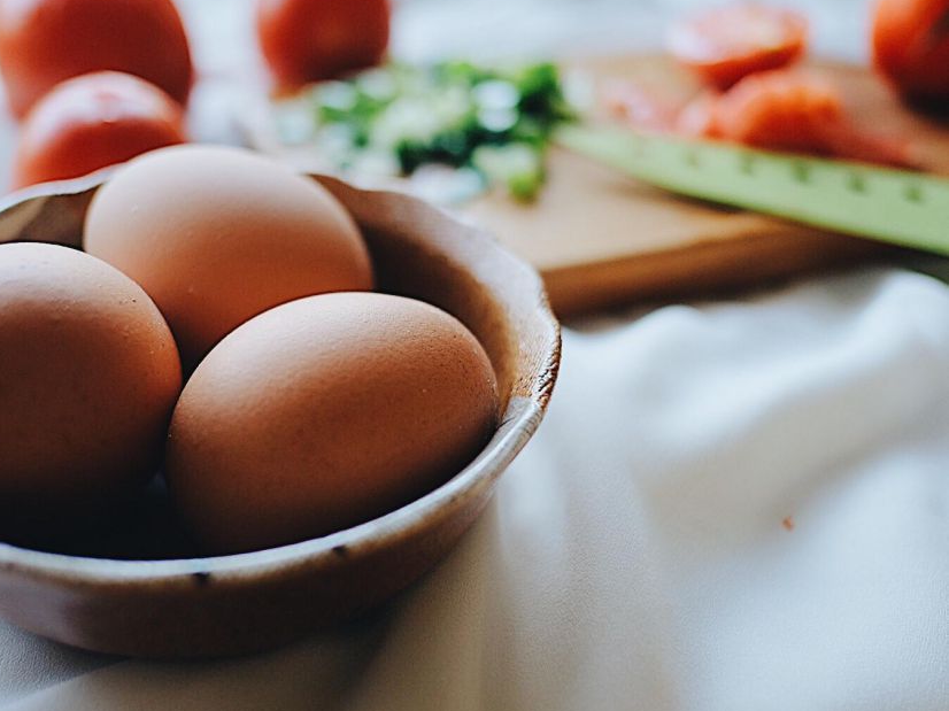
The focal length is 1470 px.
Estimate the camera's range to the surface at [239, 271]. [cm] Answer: 29.3 centimetres.
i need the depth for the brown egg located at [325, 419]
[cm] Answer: 26.4 centimetres.
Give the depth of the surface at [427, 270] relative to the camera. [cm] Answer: 31.5 centimetres.
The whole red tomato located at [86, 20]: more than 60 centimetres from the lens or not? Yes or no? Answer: No.
